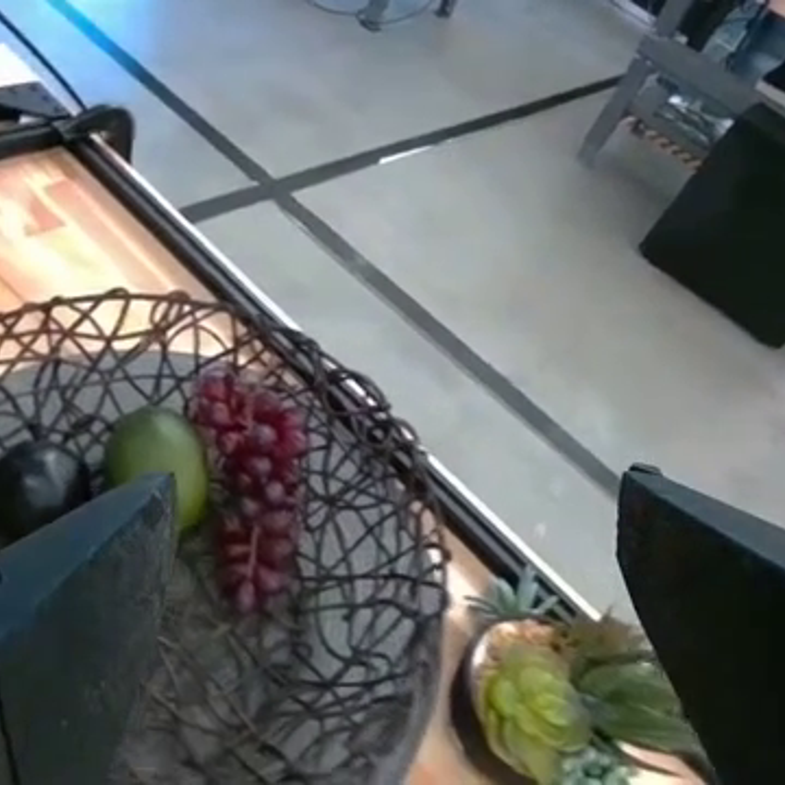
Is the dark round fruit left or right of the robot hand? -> Left
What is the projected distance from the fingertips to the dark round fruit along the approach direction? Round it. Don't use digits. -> Twenty-five centimetres
